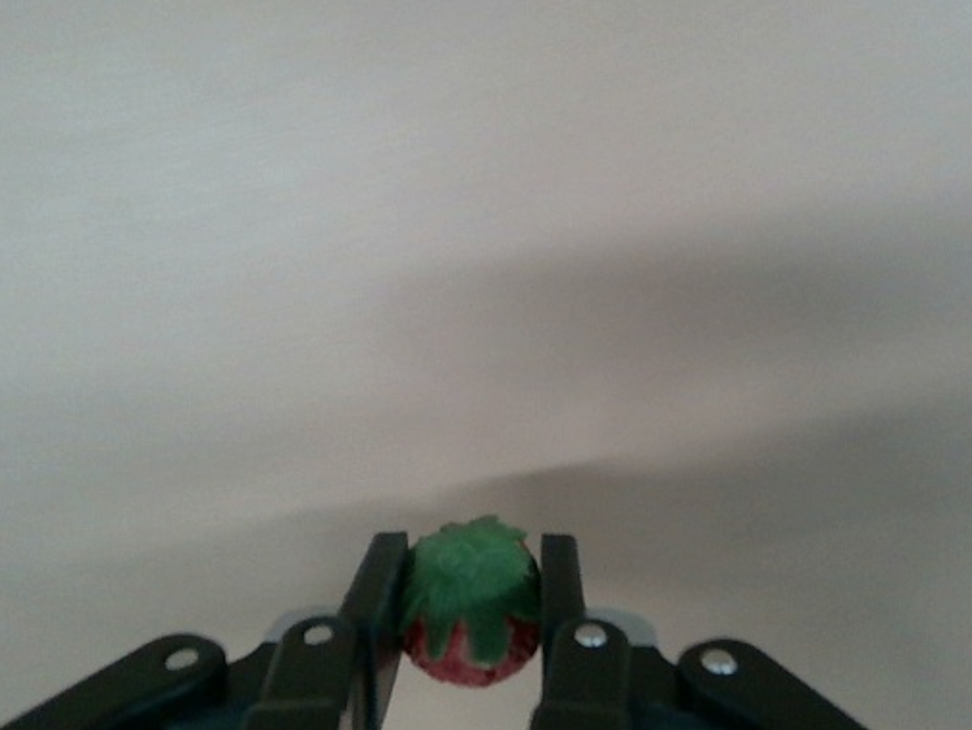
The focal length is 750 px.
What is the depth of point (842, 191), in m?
0.199
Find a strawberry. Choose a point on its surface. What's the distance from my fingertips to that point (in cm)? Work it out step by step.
Where the fingertips would meet: at (477, 578), depth: about 16.4 cm
Strawberry: at (472, 574), depth: about 14.3 cm
Forward = object depth - fingertip depth = 14.3 - 16.4 = -2.1 cm
Right of the fingertips: about 0.0 cm
Down from the fingertips: about -0.8 cm
Straight-line distance = sqrt(forward^2 + right^2 + down^2) = sqrt((-2.1)^2 + 0.0^2 + (-0.8)^2) = 2.2 cm
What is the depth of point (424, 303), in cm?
20.4
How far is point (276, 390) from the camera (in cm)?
20.8
